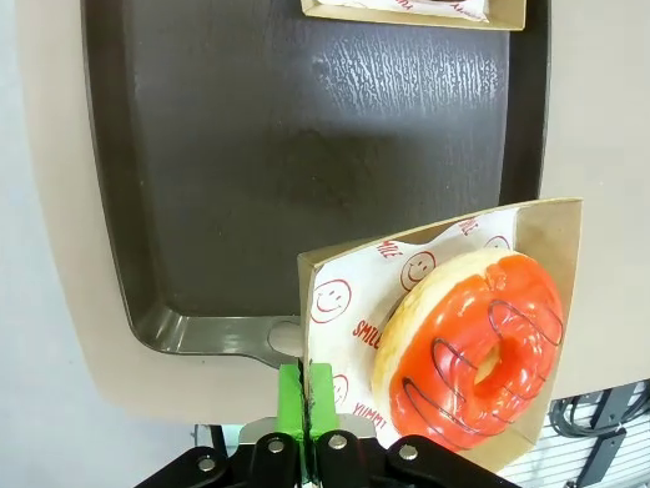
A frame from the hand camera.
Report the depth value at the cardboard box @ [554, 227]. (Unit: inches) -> Around 6.9 inches.
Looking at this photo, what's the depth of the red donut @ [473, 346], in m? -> Roughly 0.156 metres.
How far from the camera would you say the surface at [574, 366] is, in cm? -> The depth is 38.1 centimetres.
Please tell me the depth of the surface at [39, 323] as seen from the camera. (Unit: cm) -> Its depth is about 133.0 centimetres.
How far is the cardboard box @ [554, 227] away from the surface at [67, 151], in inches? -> That's roughly 12.0 inches.
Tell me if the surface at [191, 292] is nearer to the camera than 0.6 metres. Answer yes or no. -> Yes.
